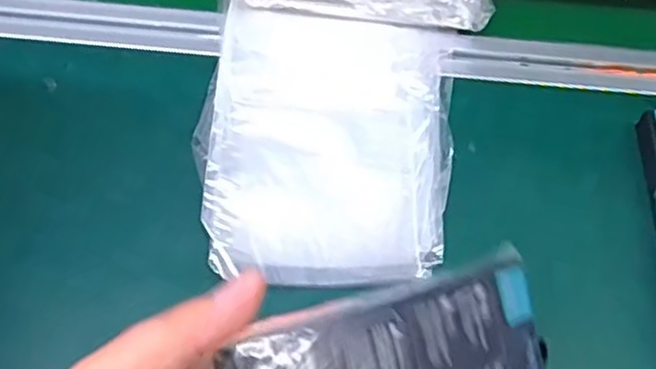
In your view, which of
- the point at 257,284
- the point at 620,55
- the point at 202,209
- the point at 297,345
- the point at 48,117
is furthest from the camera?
the point at 620,55

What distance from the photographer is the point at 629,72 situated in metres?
0.482

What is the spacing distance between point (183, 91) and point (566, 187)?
245 millimetres

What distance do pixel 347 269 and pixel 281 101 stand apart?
0.399 feet

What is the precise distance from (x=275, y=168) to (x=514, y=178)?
0.146m

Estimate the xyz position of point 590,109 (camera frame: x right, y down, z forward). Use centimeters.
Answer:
(17.0, -4.8, 44.6)

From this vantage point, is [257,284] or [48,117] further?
[48,117]

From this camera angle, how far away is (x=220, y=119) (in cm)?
41.8

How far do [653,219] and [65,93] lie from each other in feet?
1.214

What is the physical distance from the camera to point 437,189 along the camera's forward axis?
0.399 m

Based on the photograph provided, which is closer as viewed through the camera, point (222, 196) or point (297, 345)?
point (297, 345)

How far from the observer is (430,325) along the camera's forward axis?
28.0 centimetres

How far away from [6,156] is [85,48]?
0.098 m

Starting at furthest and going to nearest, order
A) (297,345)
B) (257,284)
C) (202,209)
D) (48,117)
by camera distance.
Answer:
(48,117) > (202,209) > (297,345) > (257,284)

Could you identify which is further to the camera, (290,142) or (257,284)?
(290,142)

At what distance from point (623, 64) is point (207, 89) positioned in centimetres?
29.0

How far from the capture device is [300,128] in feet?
1.400

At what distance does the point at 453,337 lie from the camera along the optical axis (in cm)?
28.7

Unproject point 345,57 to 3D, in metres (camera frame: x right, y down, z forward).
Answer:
(0.012, -0.084, 0.460)

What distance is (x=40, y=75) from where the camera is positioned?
0.447 metres

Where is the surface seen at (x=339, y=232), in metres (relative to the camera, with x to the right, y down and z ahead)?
(0.006, 0.028, 0.390)

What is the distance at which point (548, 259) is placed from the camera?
0.396 m

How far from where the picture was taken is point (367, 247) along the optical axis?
0.385 meters
